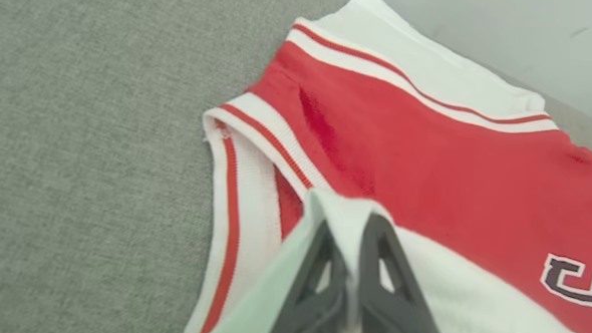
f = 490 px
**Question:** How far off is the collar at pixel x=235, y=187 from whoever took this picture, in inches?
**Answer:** about 7in

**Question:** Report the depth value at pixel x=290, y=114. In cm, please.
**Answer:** about 20cm

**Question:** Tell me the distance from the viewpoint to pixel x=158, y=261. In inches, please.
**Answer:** about 6in

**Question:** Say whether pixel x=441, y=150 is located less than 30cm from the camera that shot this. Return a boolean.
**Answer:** true

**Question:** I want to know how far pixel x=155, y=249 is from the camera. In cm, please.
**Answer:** about 15cm

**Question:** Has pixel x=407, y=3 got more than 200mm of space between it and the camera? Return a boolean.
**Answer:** true

